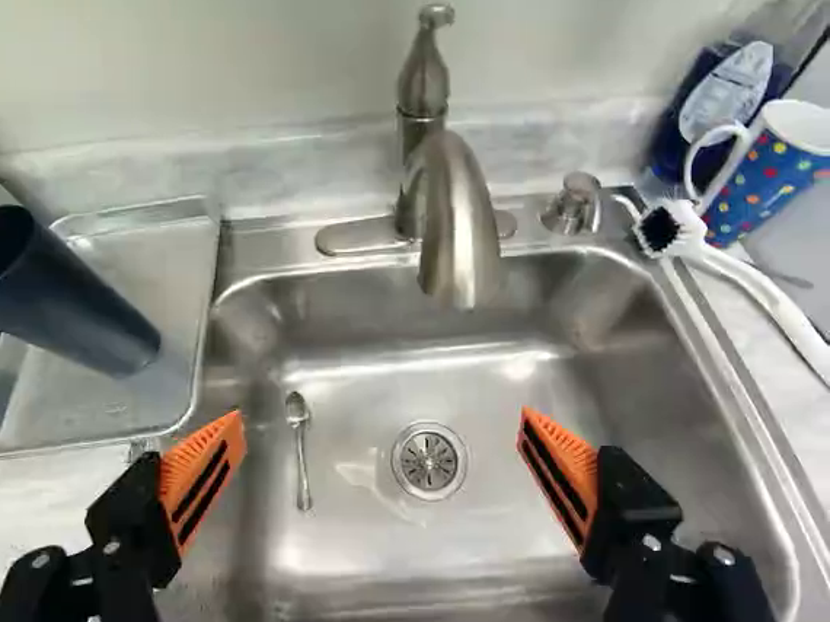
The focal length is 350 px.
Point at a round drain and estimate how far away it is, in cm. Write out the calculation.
Location: (430, 458)
Edges: (401, 434), (456, 488)
Span in the image = sqrt((456 - 401)^2 + (488 - 434)^2) = 77 px
True span ≈ 11.1 cm
Distance = focal length * true span / span in the image = 350 * 11.1 / 77 = 50.5 cm
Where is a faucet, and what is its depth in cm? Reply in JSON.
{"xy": [443, 210], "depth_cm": 20.1}
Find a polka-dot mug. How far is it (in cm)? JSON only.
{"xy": [760, 163], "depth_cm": 33.2}
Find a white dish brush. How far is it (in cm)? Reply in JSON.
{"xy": [670, 229], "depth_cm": 38.8}
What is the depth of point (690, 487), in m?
0.370
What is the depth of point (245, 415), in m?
0.466
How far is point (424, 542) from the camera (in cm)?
47.6
